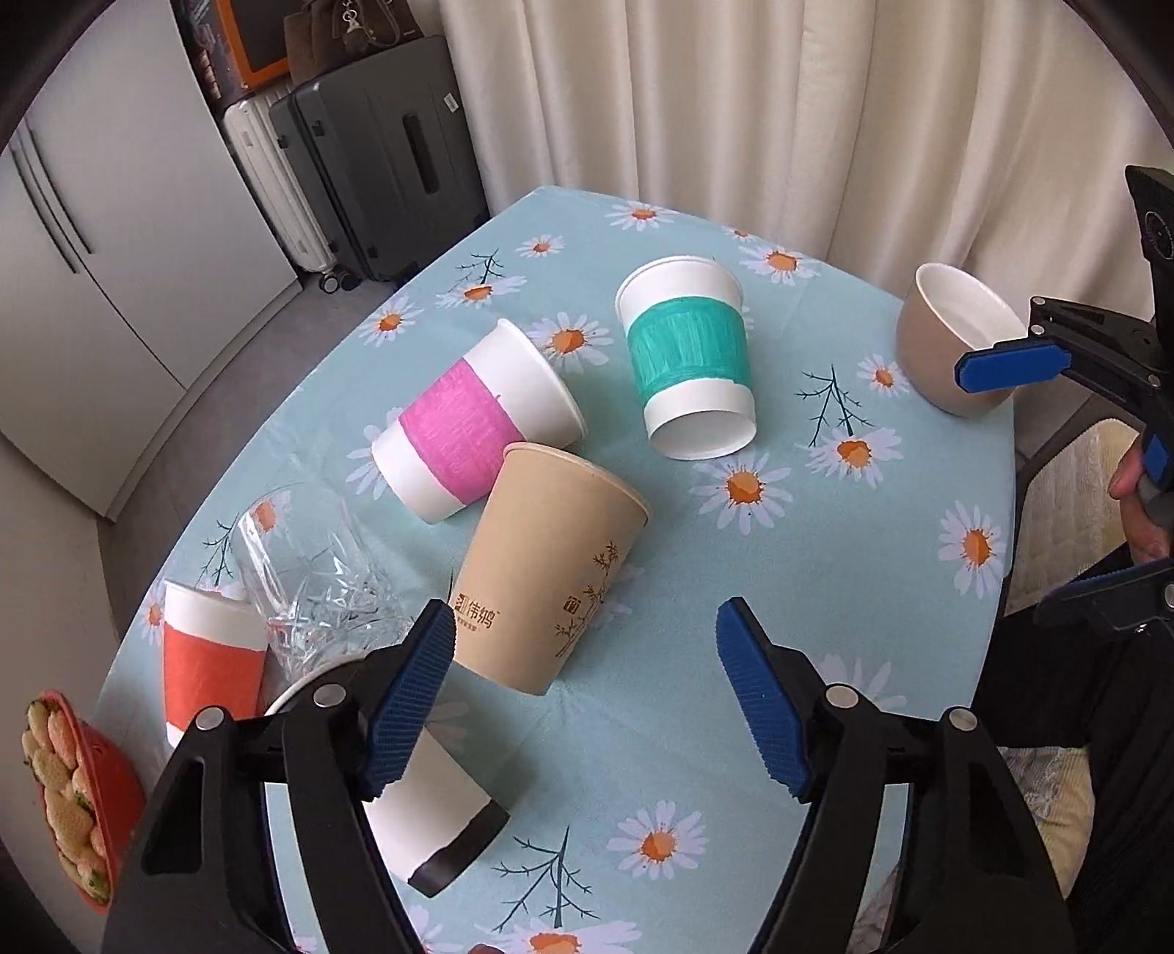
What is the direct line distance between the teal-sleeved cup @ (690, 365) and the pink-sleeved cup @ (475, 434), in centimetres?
Approximately 10.2 centimetres.
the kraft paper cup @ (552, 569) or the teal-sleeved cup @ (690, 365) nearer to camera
The kraft paper cup.
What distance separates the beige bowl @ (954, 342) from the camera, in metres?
Approximately 0.188 metres.
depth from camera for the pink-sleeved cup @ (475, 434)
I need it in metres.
Estimated at 0.192 metres.
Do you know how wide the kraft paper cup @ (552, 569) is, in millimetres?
My estimate is 56 millimetres.
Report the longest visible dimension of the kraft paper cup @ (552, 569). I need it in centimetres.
It's about 8.9 centimetres long.
